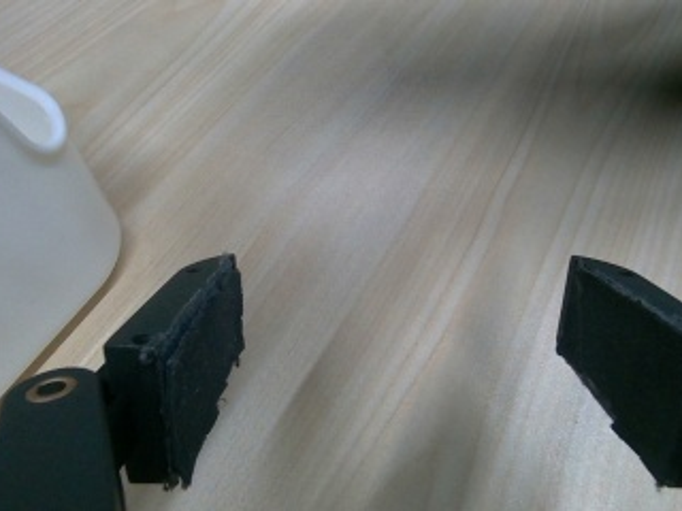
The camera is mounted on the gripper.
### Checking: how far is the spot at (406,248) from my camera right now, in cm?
It's 15.1cm away.

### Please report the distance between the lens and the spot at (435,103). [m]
Roughly 0.182m from the viewpoint.

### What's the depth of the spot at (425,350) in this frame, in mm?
The spot at (425,350) sits about 135mm away.

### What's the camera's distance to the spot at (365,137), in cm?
Estimated at 17.5cm.

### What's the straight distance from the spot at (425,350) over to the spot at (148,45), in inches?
Roughly 6.9in in a straight line.

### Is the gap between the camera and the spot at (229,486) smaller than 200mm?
Yes

